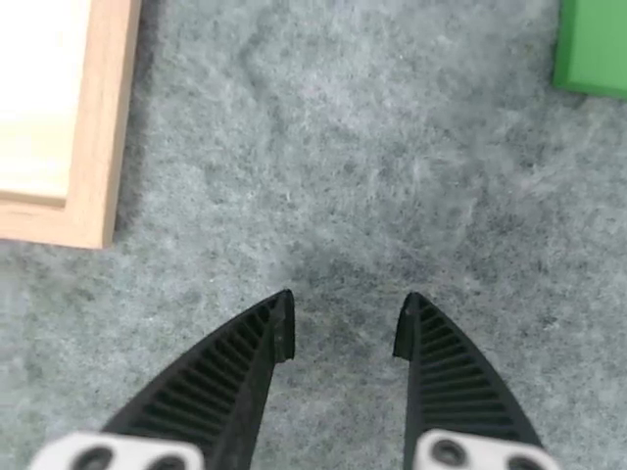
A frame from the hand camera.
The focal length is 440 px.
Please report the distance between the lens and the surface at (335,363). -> 14.0 cm
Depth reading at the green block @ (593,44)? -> 13.3 cm
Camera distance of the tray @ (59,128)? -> 12.5 cm
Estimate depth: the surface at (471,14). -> 13.8 cm
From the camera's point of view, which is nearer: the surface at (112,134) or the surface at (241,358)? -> the surface at (241,358)
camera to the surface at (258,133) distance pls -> 13.4 cm
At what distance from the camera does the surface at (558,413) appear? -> 15.0 cm
